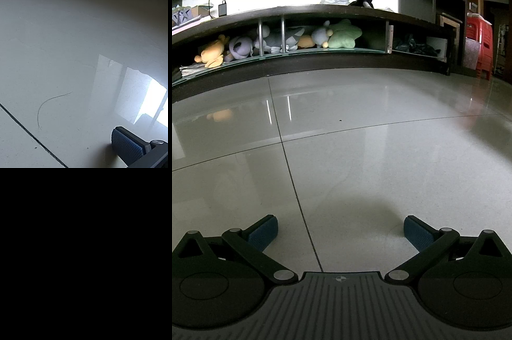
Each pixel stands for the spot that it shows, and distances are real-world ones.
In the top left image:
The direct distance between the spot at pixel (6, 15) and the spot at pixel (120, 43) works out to 19.7 centimetres.
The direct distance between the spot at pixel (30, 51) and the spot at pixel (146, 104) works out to 15.2 centimetres.
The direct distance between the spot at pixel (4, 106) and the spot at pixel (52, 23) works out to 18.9 centimetres.
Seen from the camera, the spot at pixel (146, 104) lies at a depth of 20.8 centimetres.
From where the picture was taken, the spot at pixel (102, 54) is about 27.1 centimetres away.
